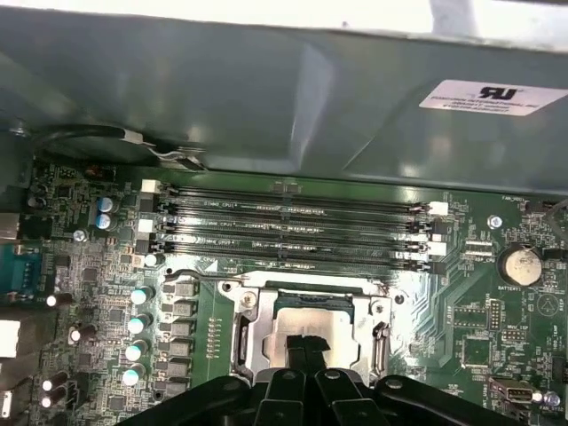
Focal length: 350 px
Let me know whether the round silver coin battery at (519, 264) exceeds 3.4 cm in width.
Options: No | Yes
No
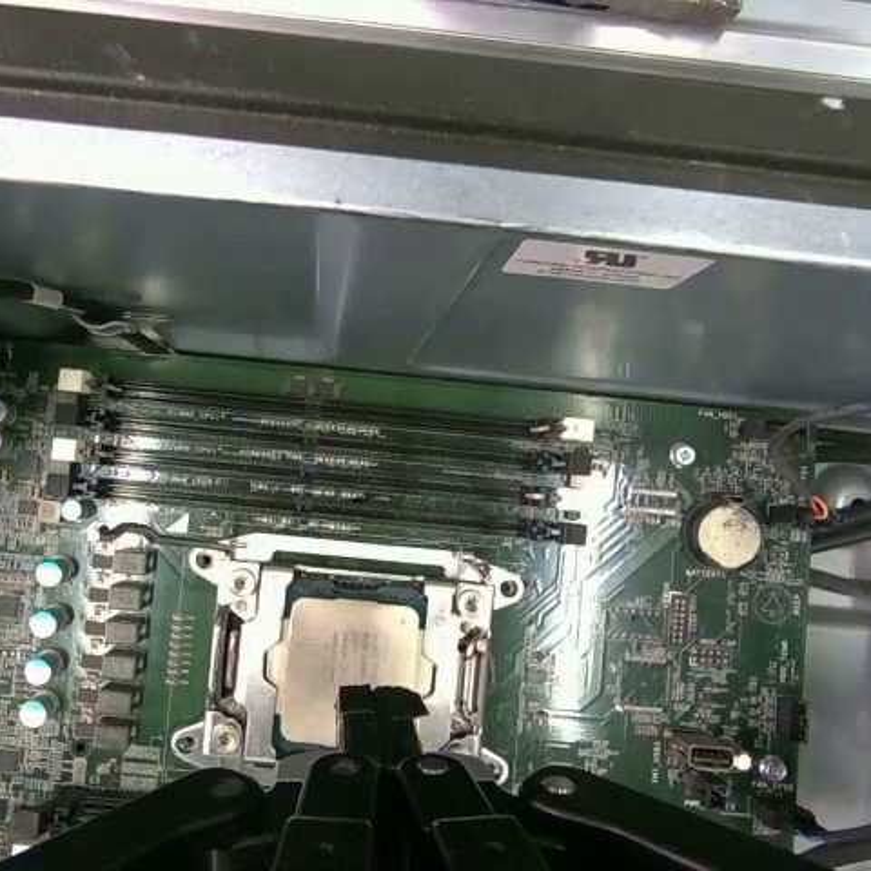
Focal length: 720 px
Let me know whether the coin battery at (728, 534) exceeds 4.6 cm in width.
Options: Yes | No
No
